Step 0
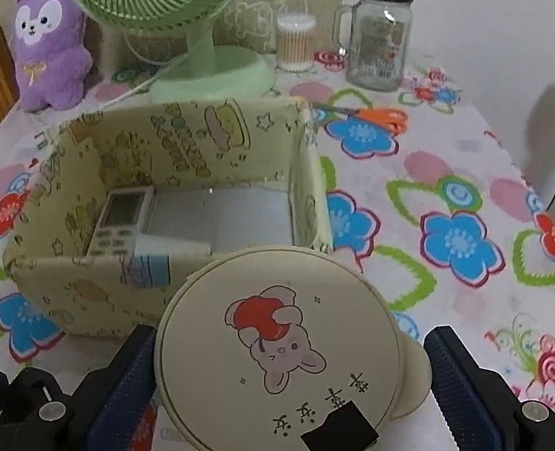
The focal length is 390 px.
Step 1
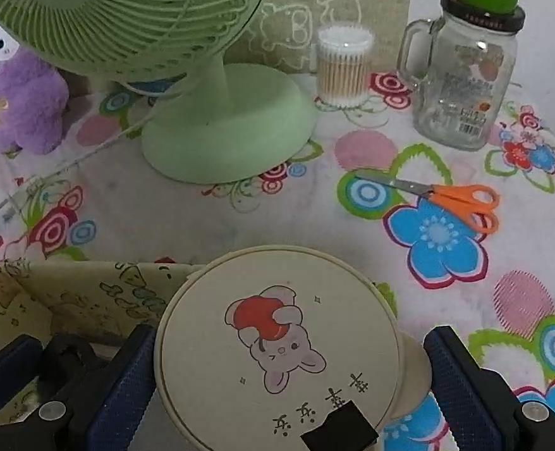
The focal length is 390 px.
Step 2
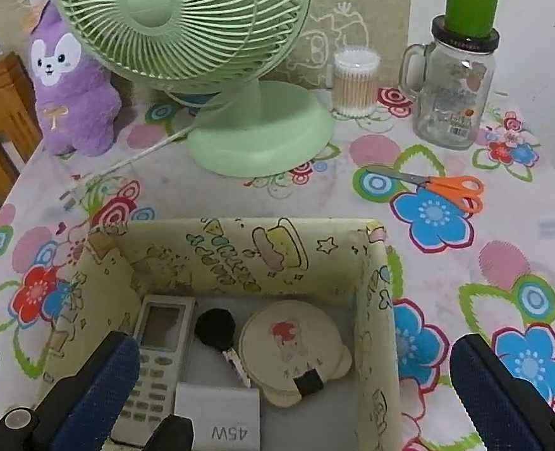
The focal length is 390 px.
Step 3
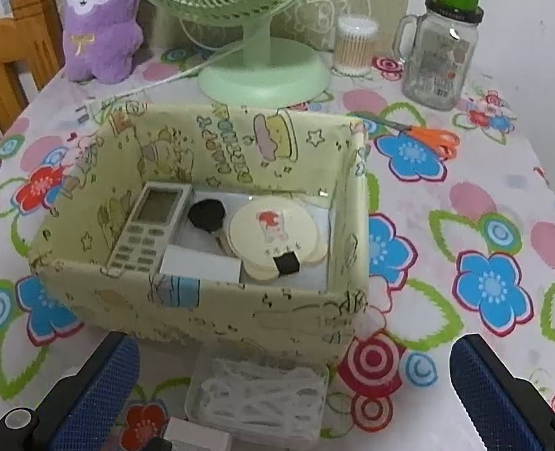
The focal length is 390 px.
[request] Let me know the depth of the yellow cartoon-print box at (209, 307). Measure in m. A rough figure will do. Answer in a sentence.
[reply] That's 0.20 m.
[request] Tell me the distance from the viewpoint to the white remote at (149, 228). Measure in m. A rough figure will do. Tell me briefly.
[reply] About 0.30 m from the camera.
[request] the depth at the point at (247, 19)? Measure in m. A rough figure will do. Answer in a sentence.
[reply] Its depth is about 0.36 m.
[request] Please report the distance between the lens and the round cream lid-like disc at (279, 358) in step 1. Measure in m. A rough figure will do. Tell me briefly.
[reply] Roughly 0.10 m.
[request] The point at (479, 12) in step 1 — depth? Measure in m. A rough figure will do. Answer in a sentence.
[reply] It's about 0.23 m away.
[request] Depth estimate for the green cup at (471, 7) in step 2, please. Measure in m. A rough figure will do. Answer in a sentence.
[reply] I'd say 0.29 m.
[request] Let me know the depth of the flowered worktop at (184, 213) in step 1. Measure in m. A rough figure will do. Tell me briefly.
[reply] Looks like 0.31 m.
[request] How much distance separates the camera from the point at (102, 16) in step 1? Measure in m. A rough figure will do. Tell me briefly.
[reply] 0.17 m, roughly.
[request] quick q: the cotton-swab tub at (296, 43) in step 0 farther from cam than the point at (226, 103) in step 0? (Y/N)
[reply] Y.
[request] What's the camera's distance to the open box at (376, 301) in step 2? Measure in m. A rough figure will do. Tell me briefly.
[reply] 0.20 m or so.
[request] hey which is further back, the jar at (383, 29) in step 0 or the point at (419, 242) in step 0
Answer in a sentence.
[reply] That's the jar at (383, 29) in step 0.
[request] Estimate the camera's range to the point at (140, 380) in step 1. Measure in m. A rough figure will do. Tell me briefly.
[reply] Depth: 0.10 m.
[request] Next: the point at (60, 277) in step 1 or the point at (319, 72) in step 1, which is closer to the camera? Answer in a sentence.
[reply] It's the point at (60, 277) in step 1.
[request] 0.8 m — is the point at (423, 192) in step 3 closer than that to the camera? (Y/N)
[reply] Y.
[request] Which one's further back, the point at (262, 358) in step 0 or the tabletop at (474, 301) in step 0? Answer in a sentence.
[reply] The tabletop at (474, 301) in step 0 is the more distant one.
